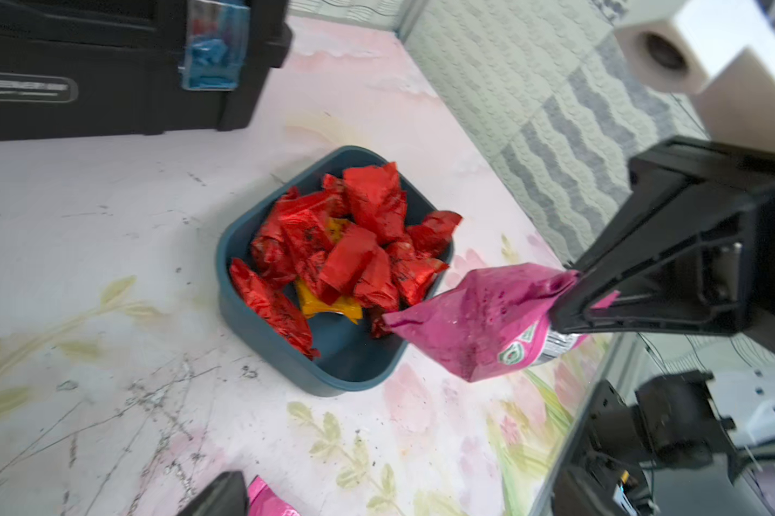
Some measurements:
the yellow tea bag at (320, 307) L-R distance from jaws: Left by 7.1 centimeters
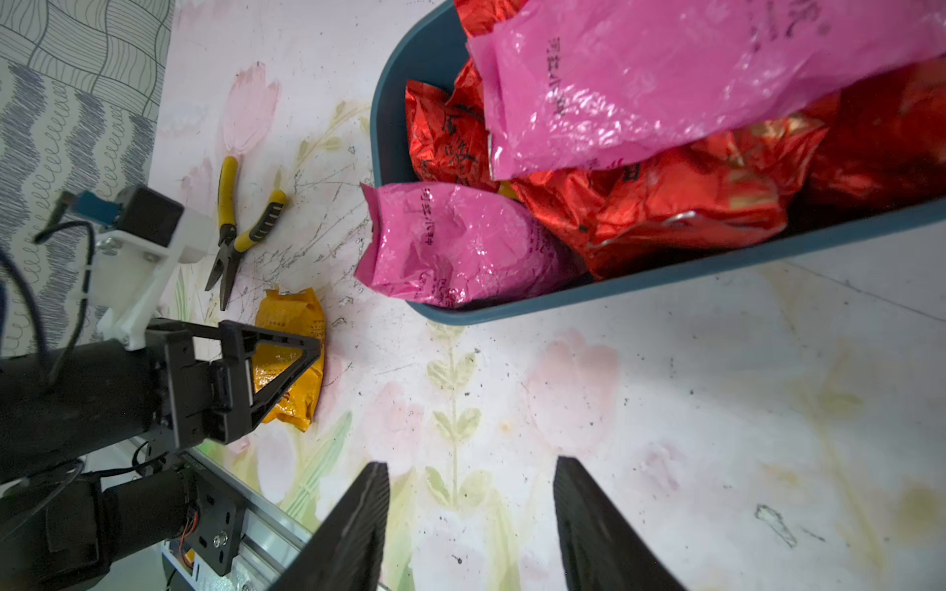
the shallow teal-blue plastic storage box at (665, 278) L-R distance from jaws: Right by 7.3 centimeters
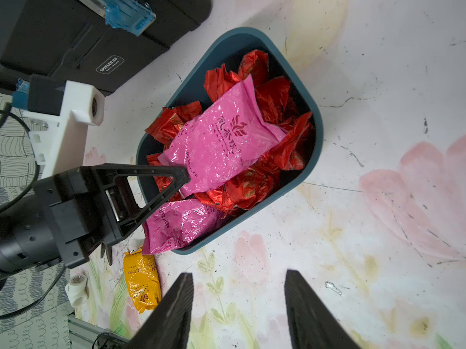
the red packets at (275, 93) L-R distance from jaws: Right by 3.7 centimeters
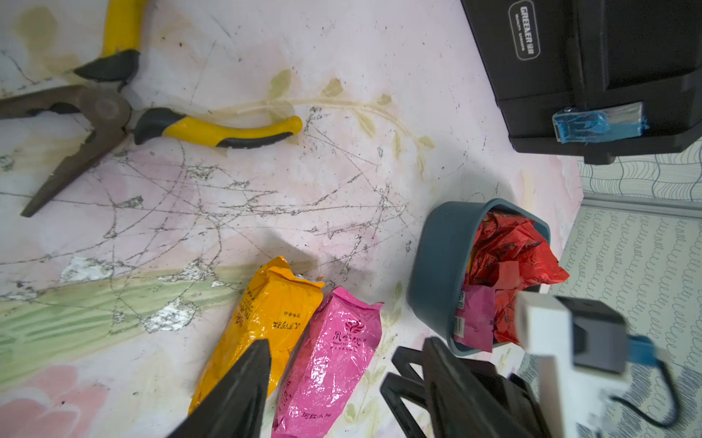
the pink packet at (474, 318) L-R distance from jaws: Right by 12.1 centimeters
